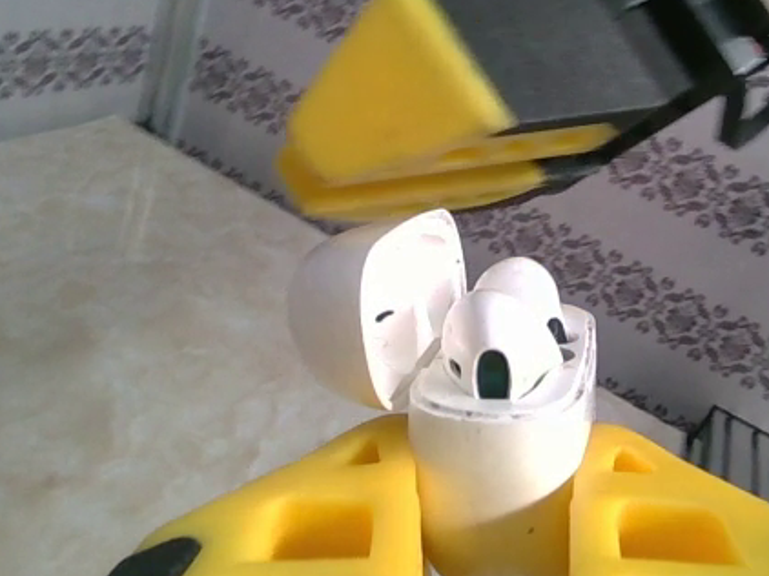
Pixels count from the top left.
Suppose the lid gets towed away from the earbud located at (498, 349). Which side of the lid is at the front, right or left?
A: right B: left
B
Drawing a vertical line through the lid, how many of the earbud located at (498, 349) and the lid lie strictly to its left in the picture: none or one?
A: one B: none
B
